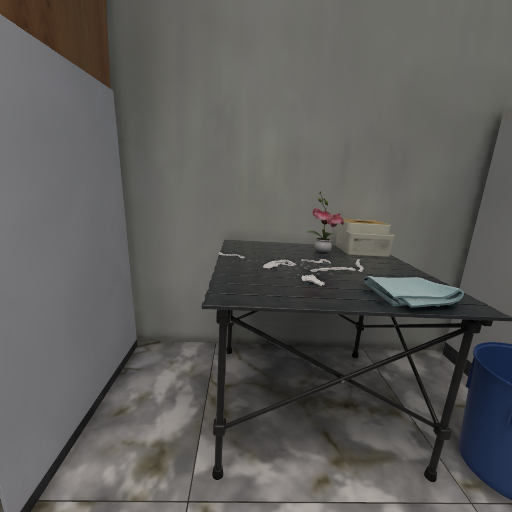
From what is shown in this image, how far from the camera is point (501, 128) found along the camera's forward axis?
97.2 cm

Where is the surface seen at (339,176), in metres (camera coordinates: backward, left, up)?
(-1.028, -0.294, 0.279)

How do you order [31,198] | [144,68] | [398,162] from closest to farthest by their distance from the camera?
[31,198]
[144,68]
[398,162]

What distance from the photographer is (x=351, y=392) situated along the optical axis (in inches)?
36.98

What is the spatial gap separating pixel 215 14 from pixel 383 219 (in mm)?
864

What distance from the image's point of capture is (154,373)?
0.970 metres

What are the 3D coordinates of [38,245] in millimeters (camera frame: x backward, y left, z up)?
(-577, 429, 21)

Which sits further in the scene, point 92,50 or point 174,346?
point 174,346

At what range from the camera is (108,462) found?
66.4cm

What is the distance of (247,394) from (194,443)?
220 millimetres

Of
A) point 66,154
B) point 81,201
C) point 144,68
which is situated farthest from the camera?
point 144,68

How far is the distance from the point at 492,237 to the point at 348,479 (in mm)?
880

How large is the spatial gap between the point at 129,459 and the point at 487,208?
1307mm

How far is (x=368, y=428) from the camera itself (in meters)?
0.803

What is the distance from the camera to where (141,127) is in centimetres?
96.5

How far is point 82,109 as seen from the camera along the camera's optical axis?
2.391ft

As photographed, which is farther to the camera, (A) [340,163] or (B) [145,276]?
(B) [145,276]

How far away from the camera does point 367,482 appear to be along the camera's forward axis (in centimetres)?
65.6

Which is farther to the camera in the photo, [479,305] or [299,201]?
[299,201]

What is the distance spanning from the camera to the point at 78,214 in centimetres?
71.5

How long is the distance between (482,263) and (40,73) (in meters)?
1.352

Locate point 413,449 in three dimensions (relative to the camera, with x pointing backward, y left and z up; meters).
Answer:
(-0.747, -0.402, -0.494)

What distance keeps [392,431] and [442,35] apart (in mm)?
1207
